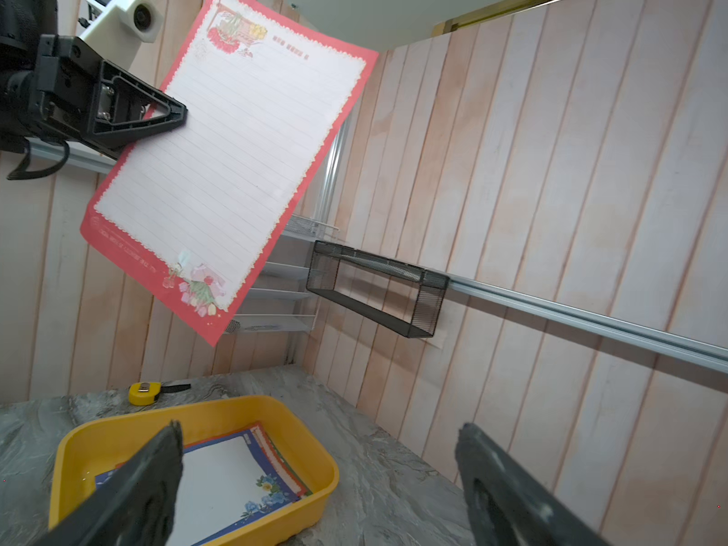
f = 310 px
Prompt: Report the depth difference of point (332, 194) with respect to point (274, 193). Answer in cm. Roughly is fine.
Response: Around 75 centimetres, I think.

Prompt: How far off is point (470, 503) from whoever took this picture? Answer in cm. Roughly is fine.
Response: Roughly 9 centimetres from the viewpoint.

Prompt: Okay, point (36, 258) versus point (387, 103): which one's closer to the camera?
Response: Closer: point (36, 258)

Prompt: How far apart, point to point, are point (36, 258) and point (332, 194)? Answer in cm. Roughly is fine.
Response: I get 75 centimetres.

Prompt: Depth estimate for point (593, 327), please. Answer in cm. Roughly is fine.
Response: 56 centimetres from the camera.

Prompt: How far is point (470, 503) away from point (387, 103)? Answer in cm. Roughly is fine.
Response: ~97 centimetres

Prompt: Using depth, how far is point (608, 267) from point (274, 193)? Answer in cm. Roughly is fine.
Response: Estimated: 59 centimetres.

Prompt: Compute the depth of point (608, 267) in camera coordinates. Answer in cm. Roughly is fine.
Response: Estimated at 58 centimetres.

